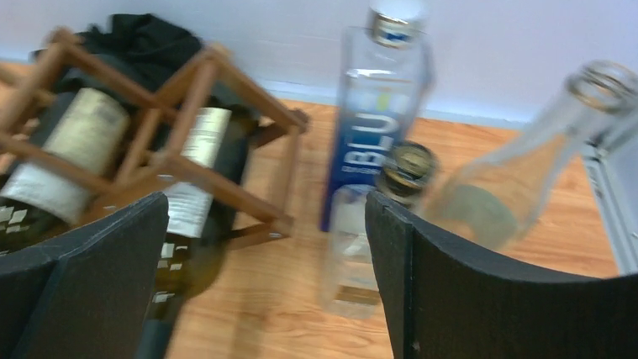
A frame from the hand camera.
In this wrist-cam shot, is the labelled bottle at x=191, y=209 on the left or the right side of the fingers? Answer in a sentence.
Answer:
With the gripper as reference, the labelled bottle at x=191, y=209 sits to the left.
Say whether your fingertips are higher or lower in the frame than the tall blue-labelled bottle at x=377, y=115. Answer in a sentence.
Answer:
In the frame, the fingertips appear lower than the tall blue-labelled bottle at x=377, y=115.
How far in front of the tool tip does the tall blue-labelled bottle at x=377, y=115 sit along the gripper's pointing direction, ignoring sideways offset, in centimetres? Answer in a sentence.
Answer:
Looking down the gripper's axis, the fingertips are behind the tall blue-labelled bottle at x=377, y=115 by 11.7 centimetres.
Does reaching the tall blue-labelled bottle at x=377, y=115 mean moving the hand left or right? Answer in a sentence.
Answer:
The tall blue-labelled bottle at x=377, y=115 is positioned to the gripper's right.
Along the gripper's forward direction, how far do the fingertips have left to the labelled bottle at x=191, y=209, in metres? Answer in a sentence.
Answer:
The fingertips would draw level with the labelled bottle at x=191, y=209 after a forward move of 0.067 metres.
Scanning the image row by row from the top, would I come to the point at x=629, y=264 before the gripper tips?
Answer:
No.
